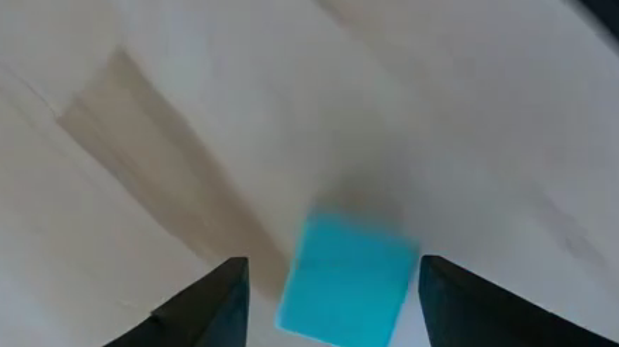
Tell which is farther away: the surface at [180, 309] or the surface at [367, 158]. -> The surface at [367, 158] is deeper.
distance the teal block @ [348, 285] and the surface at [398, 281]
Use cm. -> About 1.3 centimetres, straight-line.
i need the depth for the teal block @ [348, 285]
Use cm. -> Approximately 11.5 centimetres.
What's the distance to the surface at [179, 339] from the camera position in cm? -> I'd estimate 6.4 centimetres.
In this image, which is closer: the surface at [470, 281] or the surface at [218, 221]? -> Going with the surface at [470, 281].
